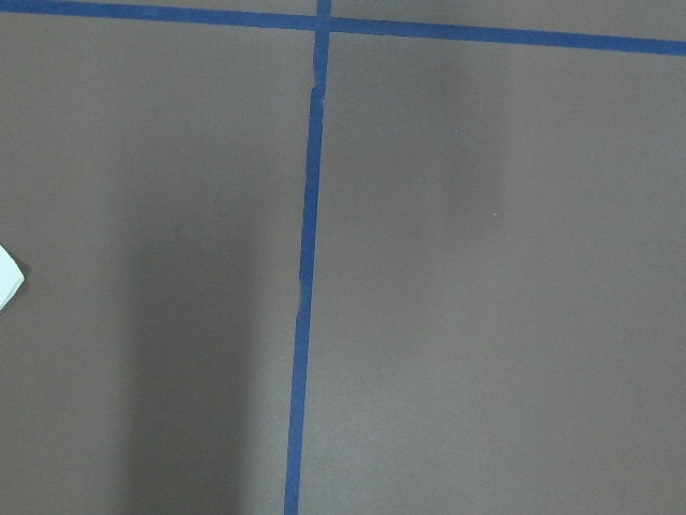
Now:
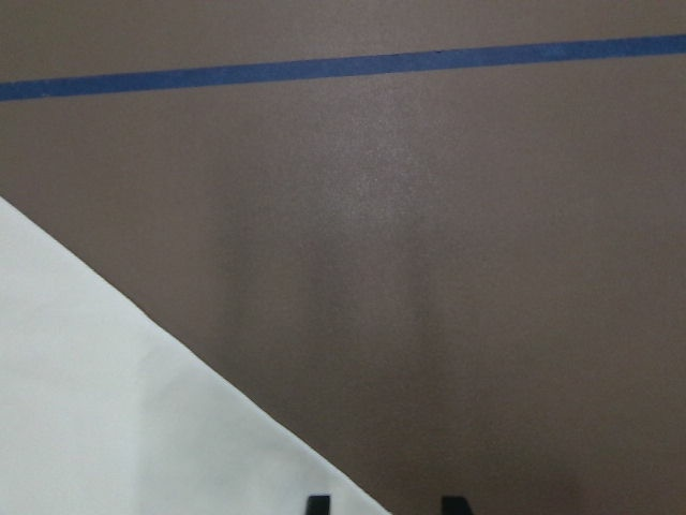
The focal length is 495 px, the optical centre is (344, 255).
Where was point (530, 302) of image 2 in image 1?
[102, 169]
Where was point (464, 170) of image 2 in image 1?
[83, 88]
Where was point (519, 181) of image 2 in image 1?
[112, 100]
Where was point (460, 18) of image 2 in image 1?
out of view
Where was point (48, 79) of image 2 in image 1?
out of view
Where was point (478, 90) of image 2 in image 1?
[101, 35]
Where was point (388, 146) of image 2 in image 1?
[42, 67]
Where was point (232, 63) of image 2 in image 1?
out of view
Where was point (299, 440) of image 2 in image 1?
out of view
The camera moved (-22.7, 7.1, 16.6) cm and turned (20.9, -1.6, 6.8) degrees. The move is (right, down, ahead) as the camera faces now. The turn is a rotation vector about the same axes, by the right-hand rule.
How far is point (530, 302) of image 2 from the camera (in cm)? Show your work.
Match in image 1: (102, 169)
Lens distortion: small
Without the rotation = (102, 169) rotated by (-20.9, 1.6, -6.8) degrees = (118, 380)
Shift in x = 118 - 530 = -412 px
Pixels from centre = 118 - 344 = -226 px
Depth = (focal length * move right - pixels from centre * move ahead) / shift = (495 * (-22.7) - (-226) * 16.6) / (-412) = (-11236.5 - (-3751.6)) / (-412) = -7484.9 / (-412) = 18.2 cm
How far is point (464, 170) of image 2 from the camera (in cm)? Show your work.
Match in image 1: (83, 88)
Lens distortion: small
Without the rotation = (83, 88) rotated by (-20.9, 1.6, -6.8) degrees = (104, 304)
Shift in x = 104 - 464 = -360 px
Pixels from centre = 104 - 344 = -240 px
Depth = (focal length * move right - pixels from centre * move ahead) / shift = (495 * (-22.7) - (-240) * 16.6) / (-360) = (-11236.5 - (-3984)) / (-360) = -7252.5 / (-360) = 20.1 cm
